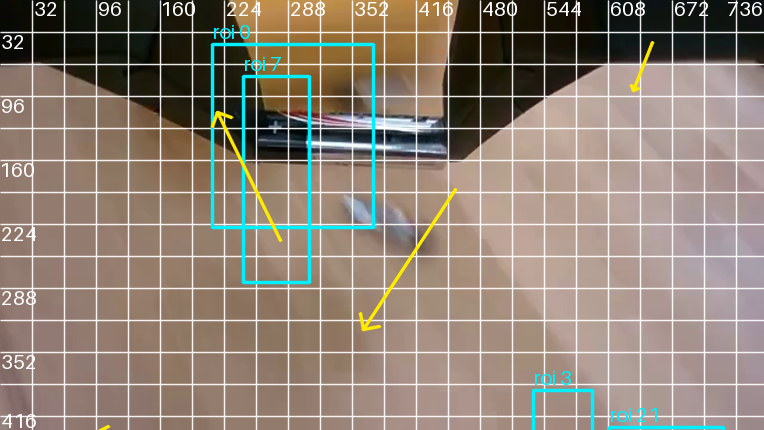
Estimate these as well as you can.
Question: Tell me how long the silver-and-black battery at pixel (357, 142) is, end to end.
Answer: It's about 4.7 cm long.

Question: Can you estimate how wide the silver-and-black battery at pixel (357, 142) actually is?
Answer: 1.3 cm, roughly.

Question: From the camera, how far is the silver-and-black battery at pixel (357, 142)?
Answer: 9.5 cm or so.

